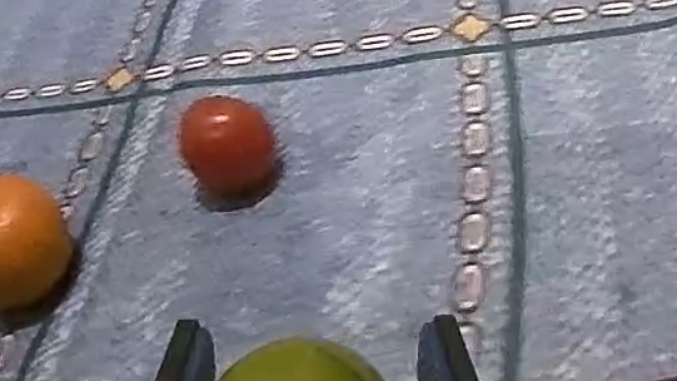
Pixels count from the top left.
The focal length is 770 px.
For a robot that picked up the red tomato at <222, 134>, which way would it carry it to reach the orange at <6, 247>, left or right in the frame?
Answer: Left
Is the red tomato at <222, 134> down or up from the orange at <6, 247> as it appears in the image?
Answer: Up
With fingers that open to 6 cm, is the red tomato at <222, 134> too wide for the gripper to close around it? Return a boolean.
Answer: False
